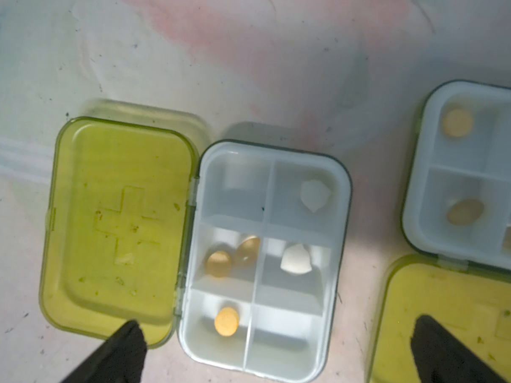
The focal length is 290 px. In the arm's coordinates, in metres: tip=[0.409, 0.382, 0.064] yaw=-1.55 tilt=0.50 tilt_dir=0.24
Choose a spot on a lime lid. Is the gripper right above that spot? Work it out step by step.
Lime lid: pixel (118, 225)
Going straight down, the gripper lands at: (281, 279)
Error right in the picture ~ -0.086 m
Error up in the picture ~ 0.022 m
Picture right, in the arm's axes = (cos(yaw), sin(yaw)) = (cos(-1.55), sin(-1.55)) = (0.021, -1.000)
Picture up, in the arm's axes = (-sin(yaw), cos(yaw)) = (1.000, 0.021)
Move = error right * picture right + error up * picture up = -0.086 * (0.021, -1.000) + 0.022 * (1.000, 0.021) = (0.020, 0.086) m
Goal = tip + move = (0.409, 0.382) + (0.020, 0.086) = (0.429, 0.468) m
Distance to move = sqrt(0.020**2 + 0.086**2) = 0.088 m
Lined up (within 0.02 m)? 0.088 >= 0.02, so no
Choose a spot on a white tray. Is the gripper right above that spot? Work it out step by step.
White tray: pixel (265, 256)
Going straight down, the gripper lands at: (281, 279)
Error right in the picture ~ -0.008 m
Error up in the picture ~ 0.009 m
Picture right, in the arm's axes = (cos(yaw), sin(yaw)) = (cos(-1.55), sin(-1.55)) = (0.021, -1.000)
Picture up, in the arm's axes = (-sin(yaw), cos(yaw)) = (1.000, 0.021)
Move = error right * picture right + error up * picture up = -0.008 * (0.021, -1.000) + 0.009 * (1.000, 0.021) = (0.009, 0.008) m
Goal = tip + move = (0.409, 0.382) + (0.009, 0.008) = (0.418, 0.390) m
Distance to move = sqrt(0.009**2 + 0.008**2) = 0.012 m
Lined up (within 0.02 m)? 0.012 < 0.02, so yes
